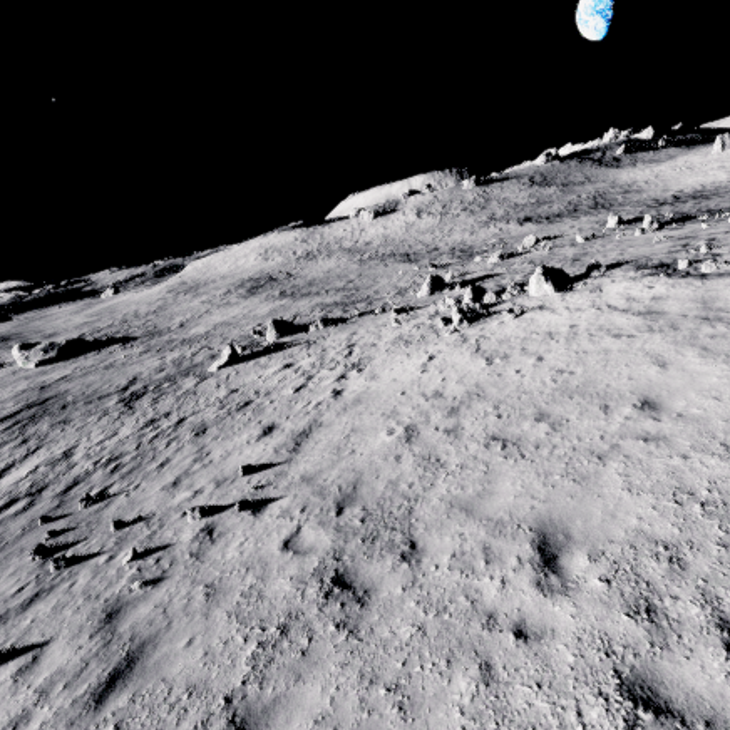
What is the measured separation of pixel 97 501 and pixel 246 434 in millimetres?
4127

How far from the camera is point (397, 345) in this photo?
21544 millimetres

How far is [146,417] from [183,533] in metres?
13.7

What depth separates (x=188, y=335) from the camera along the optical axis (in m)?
48.9

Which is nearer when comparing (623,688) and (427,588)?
(623,688)

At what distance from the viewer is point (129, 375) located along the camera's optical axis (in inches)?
1419

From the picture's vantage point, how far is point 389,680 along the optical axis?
18.6ft

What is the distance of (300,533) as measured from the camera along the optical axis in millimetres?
9218

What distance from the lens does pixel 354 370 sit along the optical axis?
19.5 m

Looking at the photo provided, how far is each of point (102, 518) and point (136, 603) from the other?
16.6 feet

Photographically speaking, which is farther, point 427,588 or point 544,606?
point 427,588

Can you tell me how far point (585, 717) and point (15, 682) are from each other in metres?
7.73

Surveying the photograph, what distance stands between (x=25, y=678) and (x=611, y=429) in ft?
31.5

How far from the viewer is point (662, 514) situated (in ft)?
21.2

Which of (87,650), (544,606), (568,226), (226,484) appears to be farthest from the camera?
(568,226)

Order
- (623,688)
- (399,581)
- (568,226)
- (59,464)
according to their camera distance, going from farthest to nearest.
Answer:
(568,226) → (59,464) → (399,581) → (623,688)

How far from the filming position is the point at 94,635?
27.4 ft

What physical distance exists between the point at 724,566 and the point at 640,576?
0.84 metres

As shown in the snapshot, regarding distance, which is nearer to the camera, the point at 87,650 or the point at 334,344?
the point at 87,650

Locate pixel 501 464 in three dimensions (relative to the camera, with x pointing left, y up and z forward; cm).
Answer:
(-237, -172, 908)

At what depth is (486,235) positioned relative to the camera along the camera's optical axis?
67130 millimetres

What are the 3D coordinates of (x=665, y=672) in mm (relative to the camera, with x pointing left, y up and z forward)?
(-2707, -2763, 4601)

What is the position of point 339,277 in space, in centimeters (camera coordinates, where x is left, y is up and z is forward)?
(287, 1032, 6356)
